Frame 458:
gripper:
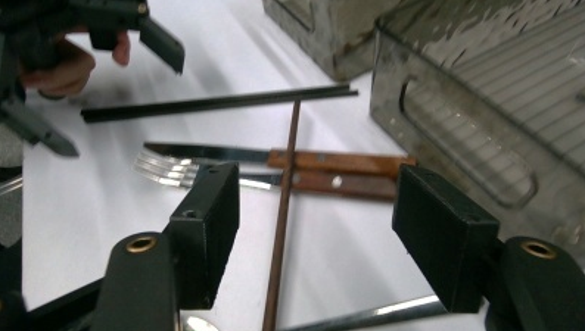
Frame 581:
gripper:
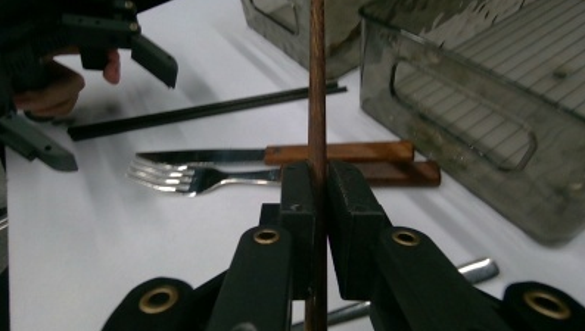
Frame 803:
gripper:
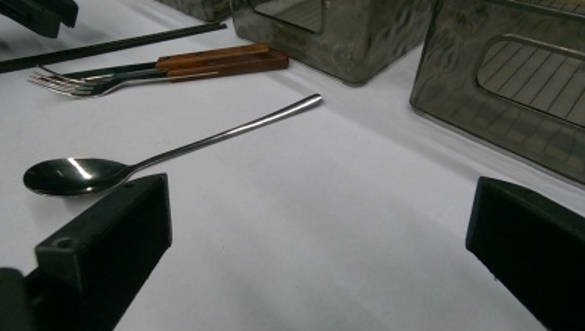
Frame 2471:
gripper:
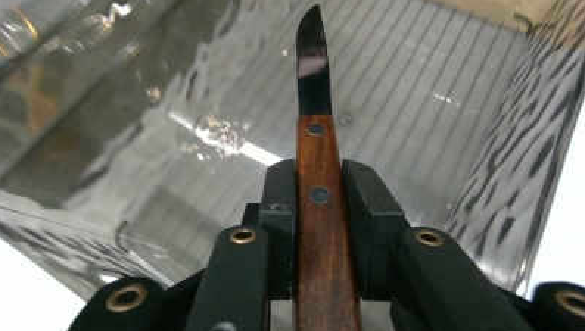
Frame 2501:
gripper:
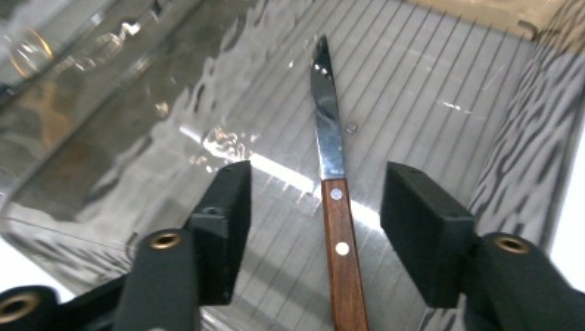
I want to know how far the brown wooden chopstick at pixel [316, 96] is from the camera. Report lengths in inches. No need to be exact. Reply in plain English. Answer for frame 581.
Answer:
It's about 4 inches away.
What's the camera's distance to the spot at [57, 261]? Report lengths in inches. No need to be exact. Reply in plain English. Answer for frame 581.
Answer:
The depth is 8 inches.
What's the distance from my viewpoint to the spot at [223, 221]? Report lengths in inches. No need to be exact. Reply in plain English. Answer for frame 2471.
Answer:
Approximately 7 inches.
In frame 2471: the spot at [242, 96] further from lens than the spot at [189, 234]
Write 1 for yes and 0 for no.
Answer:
1
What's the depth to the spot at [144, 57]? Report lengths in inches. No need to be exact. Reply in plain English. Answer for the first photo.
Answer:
13 inches, roughly.
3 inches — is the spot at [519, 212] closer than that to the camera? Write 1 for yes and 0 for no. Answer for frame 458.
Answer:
0
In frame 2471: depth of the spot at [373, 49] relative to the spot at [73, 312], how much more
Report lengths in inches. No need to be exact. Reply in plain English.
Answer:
The spot at [373, 49] sits 2 inches further back.
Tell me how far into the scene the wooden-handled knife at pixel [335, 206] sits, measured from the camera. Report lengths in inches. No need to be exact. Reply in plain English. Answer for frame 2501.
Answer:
Around 7 inches.
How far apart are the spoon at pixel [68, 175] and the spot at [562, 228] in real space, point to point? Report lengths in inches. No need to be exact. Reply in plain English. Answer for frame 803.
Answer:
About 8 inches.
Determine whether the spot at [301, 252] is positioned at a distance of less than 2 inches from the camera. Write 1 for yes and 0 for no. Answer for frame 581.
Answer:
0
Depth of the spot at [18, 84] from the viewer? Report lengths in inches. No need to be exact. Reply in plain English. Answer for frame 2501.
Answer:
Roughly 9 inches.
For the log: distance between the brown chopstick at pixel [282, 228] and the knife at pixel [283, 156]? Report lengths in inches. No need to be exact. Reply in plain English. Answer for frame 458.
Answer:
About 2 inches apart.
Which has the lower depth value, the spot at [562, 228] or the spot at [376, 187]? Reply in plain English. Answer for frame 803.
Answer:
The nearer one is the spot at [562, 228].
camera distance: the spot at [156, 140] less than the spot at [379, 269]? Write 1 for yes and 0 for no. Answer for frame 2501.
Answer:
0
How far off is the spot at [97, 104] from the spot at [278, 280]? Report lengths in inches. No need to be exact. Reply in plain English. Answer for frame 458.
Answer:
Estimated: 10 inches.
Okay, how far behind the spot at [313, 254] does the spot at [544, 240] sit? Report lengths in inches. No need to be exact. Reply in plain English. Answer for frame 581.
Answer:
4 inches behind.
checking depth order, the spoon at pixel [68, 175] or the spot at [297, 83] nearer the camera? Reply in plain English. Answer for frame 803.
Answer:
It's the spoon at pixel [68, 175].
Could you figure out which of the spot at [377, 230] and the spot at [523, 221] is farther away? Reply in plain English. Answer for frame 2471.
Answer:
That's the spot at [523, 221].
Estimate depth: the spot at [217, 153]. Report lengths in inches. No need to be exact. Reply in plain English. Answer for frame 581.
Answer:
Roughly 9 inches from the viewpoint.
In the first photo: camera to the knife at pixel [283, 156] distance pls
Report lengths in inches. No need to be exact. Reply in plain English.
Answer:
Its depth is about 9 inches.
